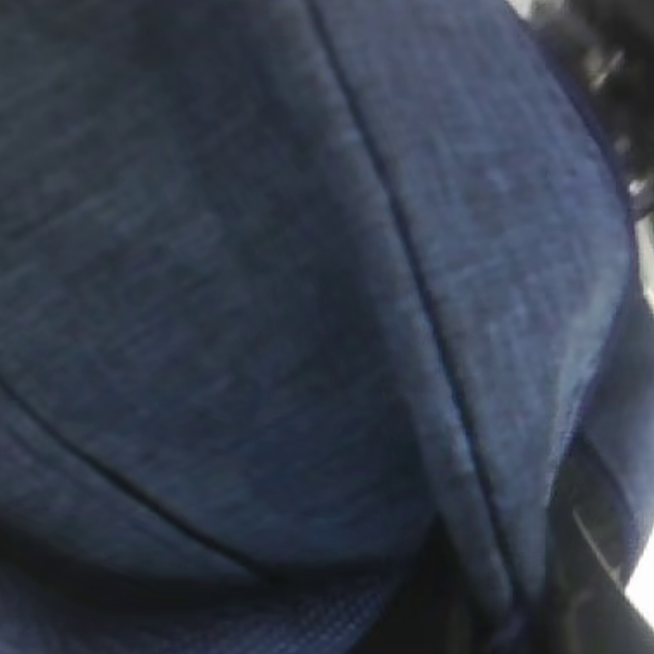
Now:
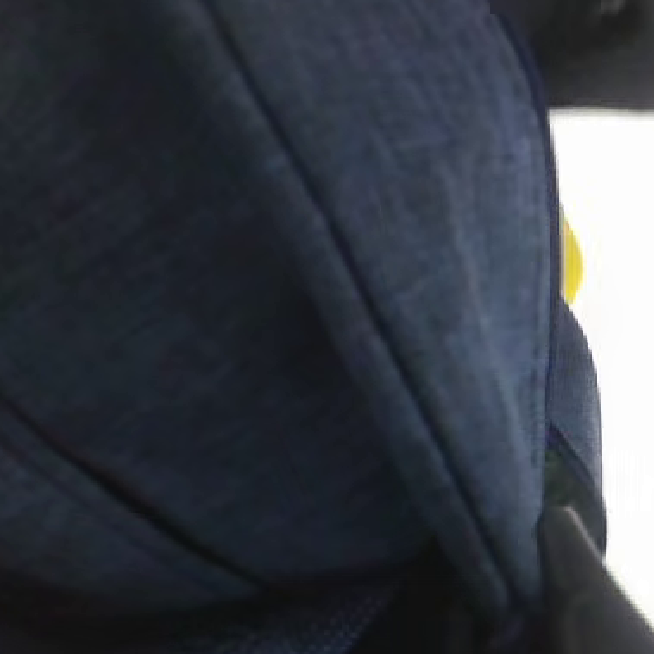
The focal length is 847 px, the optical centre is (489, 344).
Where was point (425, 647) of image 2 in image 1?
on the gripper
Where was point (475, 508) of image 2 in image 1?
moved
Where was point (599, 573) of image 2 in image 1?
on the gripper
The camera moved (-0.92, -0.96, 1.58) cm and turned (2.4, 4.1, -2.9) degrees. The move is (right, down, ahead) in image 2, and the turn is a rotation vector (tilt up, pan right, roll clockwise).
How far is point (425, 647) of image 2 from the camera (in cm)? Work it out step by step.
Match in image 1: it moves with the camera, so can't triangulate
Depth by eye ≈ 8.1 cm
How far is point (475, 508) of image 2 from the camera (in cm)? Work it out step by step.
Match in image 1: it moved, so can't triangulate
Depth by eye ≈ 9.1 cm
